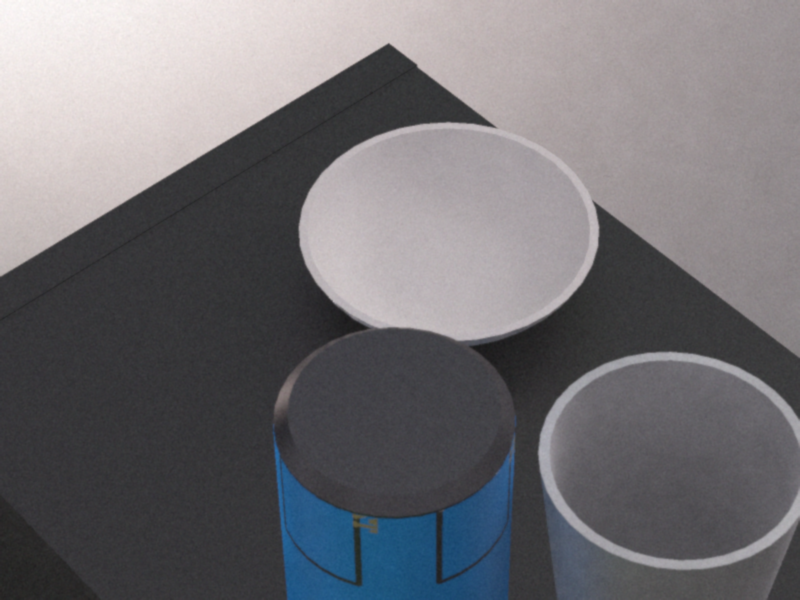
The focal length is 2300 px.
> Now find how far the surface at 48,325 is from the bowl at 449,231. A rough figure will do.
Roughly 6 inches.
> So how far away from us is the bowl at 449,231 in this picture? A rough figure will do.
Roughly 33 inches.
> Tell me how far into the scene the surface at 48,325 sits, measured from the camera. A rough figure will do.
Roughly 32 inches.
